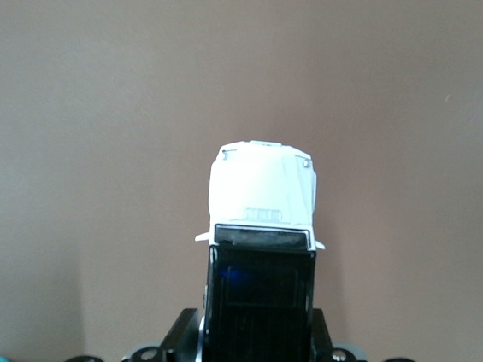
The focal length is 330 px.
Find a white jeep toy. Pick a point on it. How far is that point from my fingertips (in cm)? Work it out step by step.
Where the fingertips would meet: at (253, 326), depth ≈ 16.4 cm
White jeep toy: at (264, 192), depth ≈ 14.4 cm
Forward = object depth - fingertip depth = 14.4 - 16.4 = -2.0 cm
Right of the fingertips ≈ 0.6 cm
Down from the fingertips ≈ -6.6 cm
Distance = sqrt(forward^2 + right^2 + down^2) = sqrt((-2.0)^2 + 0.6^2 + (-6.6)^2) = 6.9 cm
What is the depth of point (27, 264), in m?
0.243
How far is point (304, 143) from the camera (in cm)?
27.5
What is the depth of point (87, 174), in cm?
25.3
